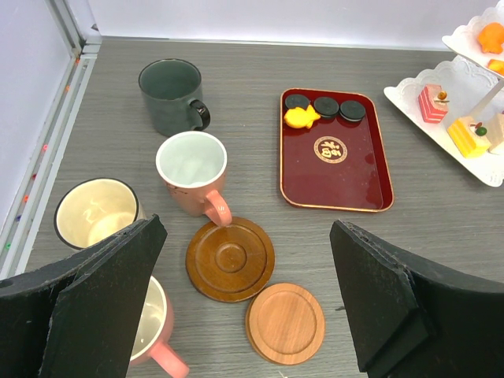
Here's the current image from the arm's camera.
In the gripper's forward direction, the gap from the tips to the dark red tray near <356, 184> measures 8.9 in.
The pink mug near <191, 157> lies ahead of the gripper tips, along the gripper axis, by 8.3 in.
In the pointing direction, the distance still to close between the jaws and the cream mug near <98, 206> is 5.7 in.
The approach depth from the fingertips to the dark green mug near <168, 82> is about 14.3 in.
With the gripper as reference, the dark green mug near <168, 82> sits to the left.
